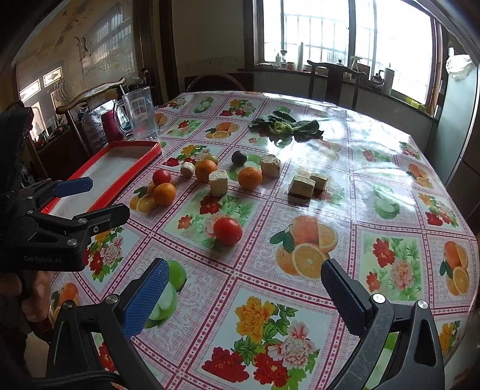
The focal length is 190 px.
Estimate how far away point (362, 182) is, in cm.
28.0
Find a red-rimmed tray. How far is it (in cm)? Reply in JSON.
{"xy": [112, 168], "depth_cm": 34.7}
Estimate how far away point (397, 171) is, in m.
0.294
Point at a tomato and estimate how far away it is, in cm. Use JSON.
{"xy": [227, 230], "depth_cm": 19.6}
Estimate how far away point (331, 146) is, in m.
0.360
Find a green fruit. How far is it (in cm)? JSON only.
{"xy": [177, 278], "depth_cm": 18.1}
